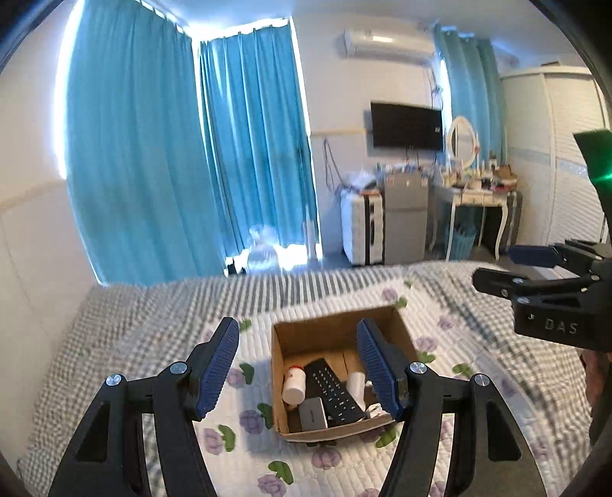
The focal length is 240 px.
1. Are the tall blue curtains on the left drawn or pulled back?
Drawn shut
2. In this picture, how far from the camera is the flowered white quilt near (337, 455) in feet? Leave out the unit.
0.9
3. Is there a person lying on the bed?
No, nobody is lying on the bed.
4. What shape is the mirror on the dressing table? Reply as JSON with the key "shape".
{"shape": "oval"}
